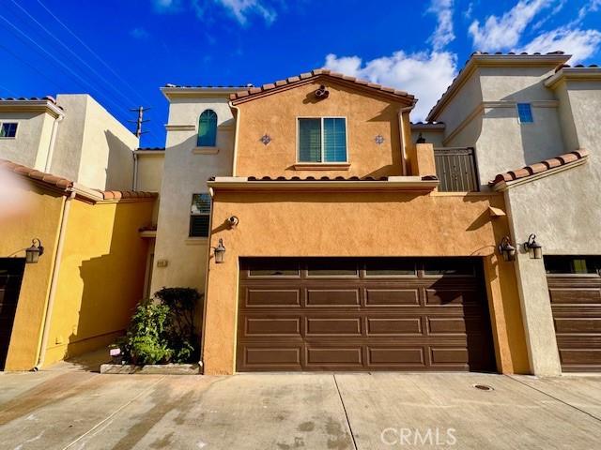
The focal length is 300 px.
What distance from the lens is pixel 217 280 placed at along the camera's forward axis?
7066 mm

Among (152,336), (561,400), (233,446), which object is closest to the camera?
(233,446)

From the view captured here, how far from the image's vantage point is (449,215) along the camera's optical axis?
7363 mm

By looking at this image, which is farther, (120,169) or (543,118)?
(120,169)

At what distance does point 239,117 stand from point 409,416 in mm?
8286

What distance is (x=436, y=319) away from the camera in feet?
23.2

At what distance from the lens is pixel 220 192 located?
7.52 meters

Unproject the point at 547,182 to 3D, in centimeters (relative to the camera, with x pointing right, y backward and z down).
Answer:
(619, -741, -107)

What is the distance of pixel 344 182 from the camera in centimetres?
732

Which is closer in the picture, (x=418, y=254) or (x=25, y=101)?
(x=418, y=254)

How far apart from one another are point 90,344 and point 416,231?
9.91m

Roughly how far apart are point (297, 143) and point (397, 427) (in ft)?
23.3

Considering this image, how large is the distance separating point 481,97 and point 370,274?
257 inches

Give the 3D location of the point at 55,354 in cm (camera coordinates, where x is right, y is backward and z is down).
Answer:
(-639, -773, 339)

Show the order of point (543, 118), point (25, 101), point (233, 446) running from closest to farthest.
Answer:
point (233, 446) < point (543, 118) < point (25, 101)

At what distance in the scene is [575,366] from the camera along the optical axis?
21.9ft

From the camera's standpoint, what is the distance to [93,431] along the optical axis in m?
4.26

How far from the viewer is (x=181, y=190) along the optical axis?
10.1 meters

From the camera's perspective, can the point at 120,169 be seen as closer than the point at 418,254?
No

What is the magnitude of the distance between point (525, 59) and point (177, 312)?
12.9 meters

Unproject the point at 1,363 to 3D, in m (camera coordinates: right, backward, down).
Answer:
(-7.33, -7.26, 3.40)

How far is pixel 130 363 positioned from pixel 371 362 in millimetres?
5659

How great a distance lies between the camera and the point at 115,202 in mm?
9898
